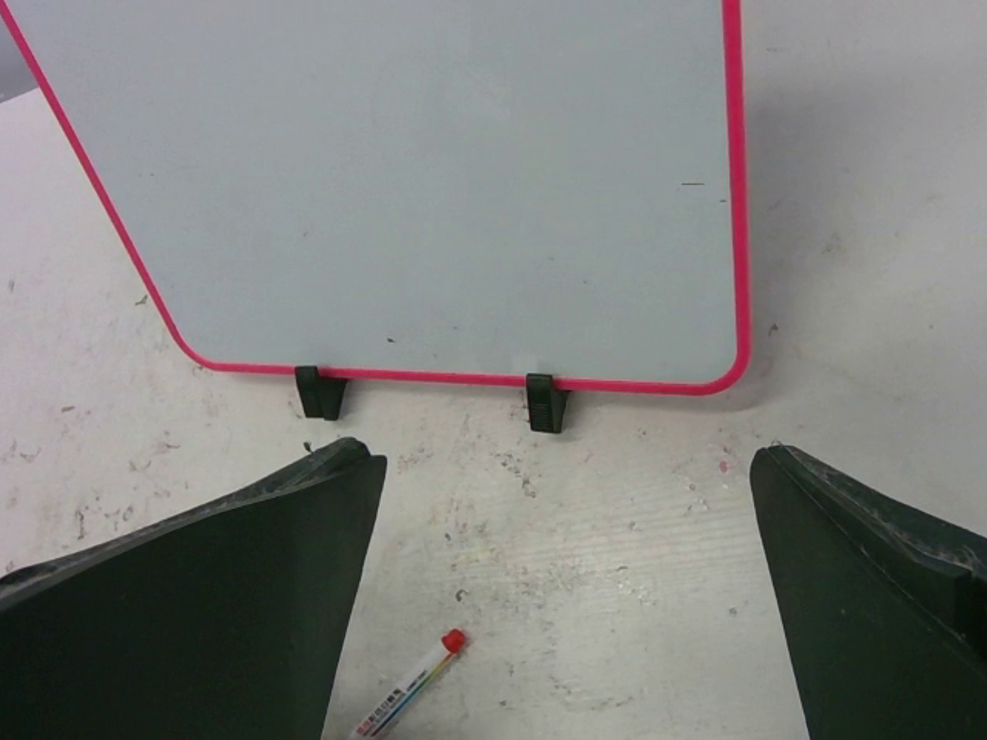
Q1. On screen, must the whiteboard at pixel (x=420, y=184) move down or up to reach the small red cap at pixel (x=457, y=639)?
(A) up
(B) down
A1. B

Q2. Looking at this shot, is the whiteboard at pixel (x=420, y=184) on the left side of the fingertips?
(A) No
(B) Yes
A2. B

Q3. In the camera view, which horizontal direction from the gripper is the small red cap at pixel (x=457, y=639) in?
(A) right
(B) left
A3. B

